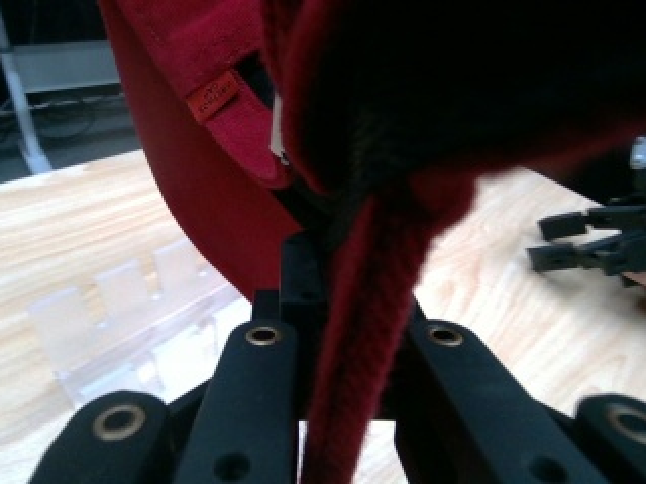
Do you have the small red label in sight? (Y/N)
Y
